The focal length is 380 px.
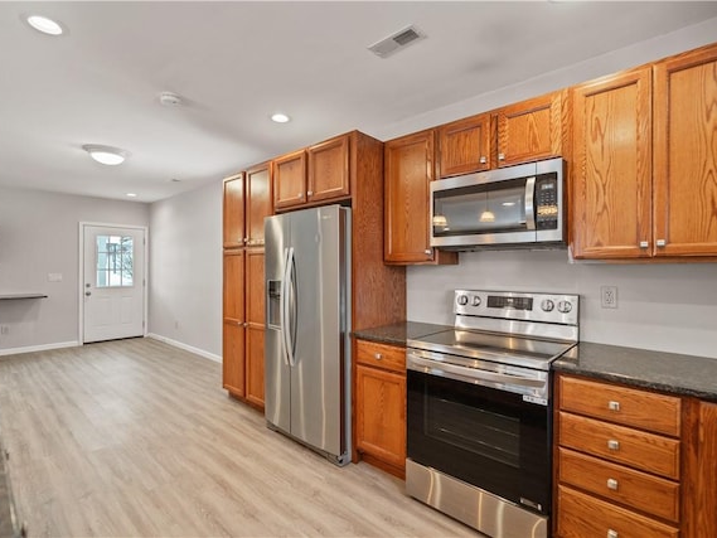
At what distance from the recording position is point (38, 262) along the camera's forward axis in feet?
20.4

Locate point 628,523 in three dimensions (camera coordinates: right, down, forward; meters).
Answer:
(1.18, 1.11, 1.64)

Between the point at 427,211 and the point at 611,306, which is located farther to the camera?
the point at 427,211

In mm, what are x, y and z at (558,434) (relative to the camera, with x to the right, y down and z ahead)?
(968, 796, 1821)

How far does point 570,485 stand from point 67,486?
295 centimetres

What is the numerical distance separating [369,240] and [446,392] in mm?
1220

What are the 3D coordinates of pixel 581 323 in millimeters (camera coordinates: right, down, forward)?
(1371, 332, 2315)

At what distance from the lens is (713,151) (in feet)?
5.56

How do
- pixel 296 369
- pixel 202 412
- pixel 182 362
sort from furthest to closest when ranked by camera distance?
pixel 182 362, pixel 202 412, pixel 296 369

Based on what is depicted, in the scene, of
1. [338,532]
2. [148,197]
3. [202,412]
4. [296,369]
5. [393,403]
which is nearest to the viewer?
[338,532]

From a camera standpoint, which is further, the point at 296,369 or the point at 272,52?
the point at 296,369

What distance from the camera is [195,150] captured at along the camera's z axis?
4.15 meters

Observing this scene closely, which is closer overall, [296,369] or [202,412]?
[296,369]

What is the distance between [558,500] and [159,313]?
6999 mm

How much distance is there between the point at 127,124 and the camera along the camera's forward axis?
3.40 metres

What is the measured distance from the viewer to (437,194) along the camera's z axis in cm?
258

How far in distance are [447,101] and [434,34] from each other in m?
0.88

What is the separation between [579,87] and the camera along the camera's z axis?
2.07 metres

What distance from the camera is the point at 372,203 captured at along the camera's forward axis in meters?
2.88

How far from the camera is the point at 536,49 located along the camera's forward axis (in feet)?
7.34

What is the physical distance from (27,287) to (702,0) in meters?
8.32

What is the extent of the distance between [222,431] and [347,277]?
178 cm

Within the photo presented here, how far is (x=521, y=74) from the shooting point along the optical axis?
252 centimetres
